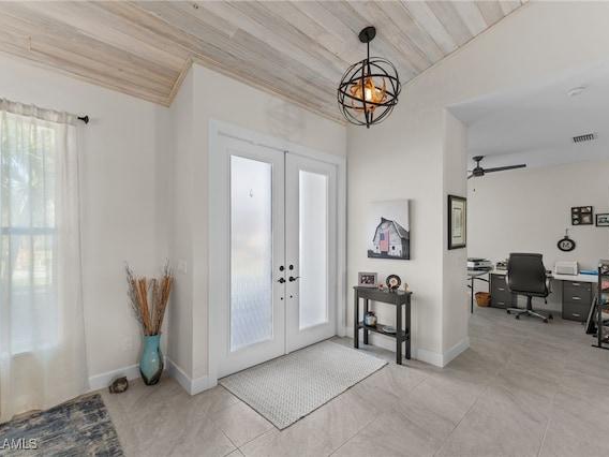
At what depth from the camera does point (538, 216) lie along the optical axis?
5585 mm

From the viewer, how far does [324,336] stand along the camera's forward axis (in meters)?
3.94

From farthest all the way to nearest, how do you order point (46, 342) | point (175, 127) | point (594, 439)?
1. point (175, 127)
2. point (46, 342)
3. point (594, 439)

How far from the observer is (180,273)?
2.92 meters

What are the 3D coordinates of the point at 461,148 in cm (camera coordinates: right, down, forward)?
(186, -95, 356)

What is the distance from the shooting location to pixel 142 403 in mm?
2520

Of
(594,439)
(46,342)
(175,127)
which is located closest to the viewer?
(594,439)

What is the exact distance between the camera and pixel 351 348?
12.1ft

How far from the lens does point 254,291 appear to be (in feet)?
10.5

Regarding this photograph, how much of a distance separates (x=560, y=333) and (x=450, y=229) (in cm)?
257

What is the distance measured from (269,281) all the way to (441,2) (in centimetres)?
304

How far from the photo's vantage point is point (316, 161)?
12.5 ft

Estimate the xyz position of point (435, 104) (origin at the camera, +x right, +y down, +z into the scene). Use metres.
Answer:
(1.43, -1.35, 3.28)

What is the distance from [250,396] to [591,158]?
20.8ft

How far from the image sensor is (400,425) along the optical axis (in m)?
2.23

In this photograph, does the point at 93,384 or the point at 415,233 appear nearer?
the point at 93,384

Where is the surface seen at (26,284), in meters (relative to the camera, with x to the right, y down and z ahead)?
(-2.14, 0.43, 2.34)

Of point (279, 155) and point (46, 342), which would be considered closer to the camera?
point (46, 342)

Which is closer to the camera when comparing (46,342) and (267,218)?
(46,342)

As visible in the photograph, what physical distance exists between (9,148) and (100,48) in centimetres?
103

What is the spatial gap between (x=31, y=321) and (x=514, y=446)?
3621 mm

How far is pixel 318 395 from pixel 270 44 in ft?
10.2

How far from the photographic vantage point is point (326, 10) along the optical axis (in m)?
2.44
